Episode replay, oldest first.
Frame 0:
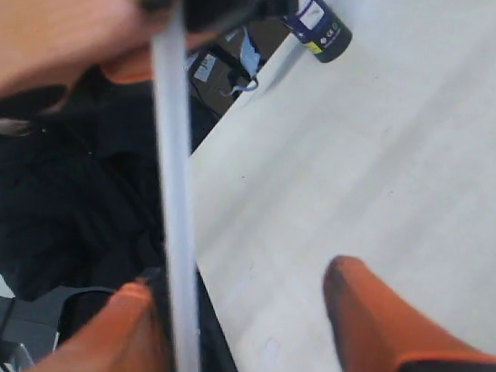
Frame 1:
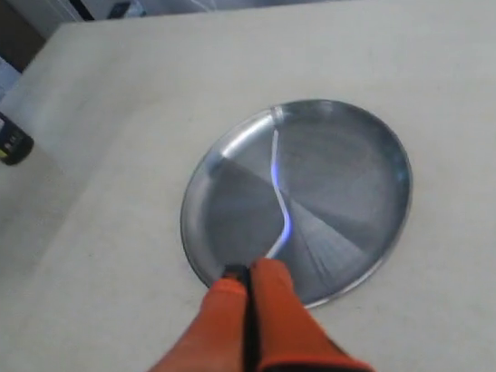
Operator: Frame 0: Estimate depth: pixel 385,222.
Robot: It's about 387mm away.
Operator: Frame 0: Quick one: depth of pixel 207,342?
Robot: Roughly 481mm from the viewpoint.
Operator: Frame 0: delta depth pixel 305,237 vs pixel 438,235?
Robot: Around 107mm, I think.
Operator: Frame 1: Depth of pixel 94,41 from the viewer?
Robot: Looks like 787mm.
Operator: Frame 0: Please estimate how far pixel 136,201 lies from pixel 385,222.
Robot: Just about 527mm.
